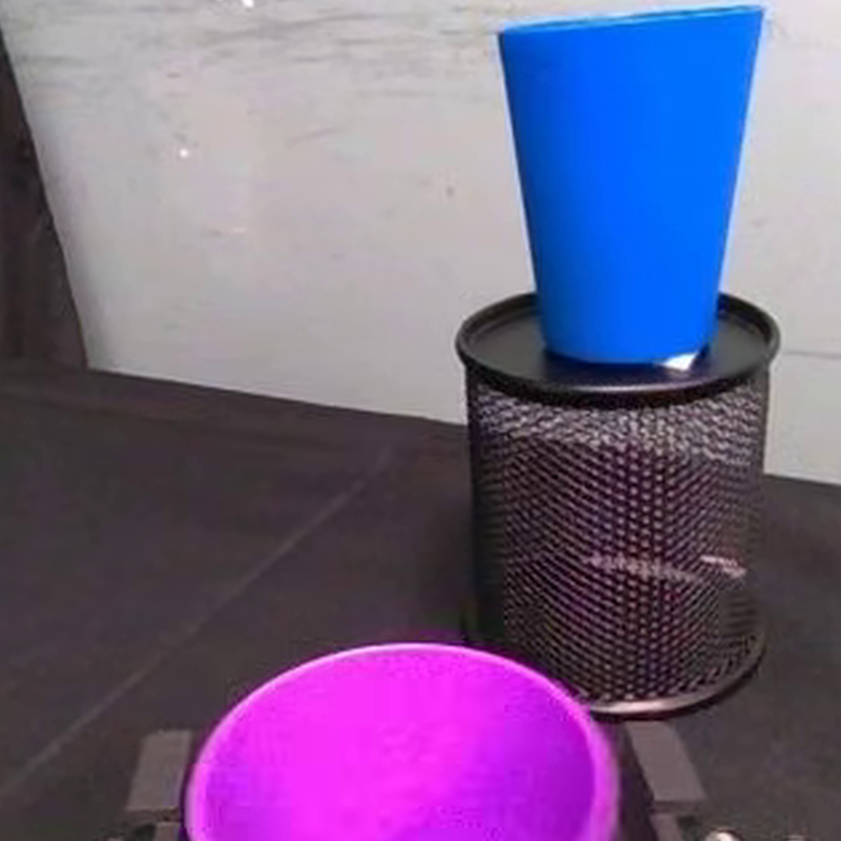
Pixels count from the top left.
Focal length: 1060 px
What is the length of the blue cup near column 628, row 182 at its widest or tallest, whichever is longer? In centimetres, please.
8.4 centimetres.
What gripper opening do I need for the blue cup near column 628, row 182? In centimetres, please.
5.1 centimetres.
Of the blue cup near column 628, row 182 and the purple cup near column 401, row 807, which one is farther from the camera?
The blue cup.
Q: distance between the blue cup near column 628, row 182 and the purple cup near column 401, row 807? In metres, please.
0.150 metres.
